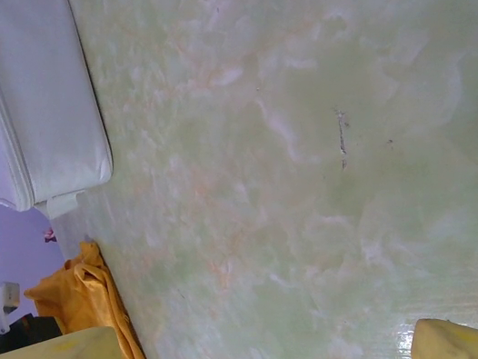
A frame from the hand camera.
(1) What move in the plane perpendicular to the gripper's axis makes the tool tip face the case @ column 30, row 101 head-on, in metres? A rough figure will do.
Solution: left by 0.21 meters, then up by 0.02 meters
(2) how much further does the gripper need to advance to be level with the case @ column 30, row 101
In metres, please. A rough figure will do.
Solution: 0.25 meters
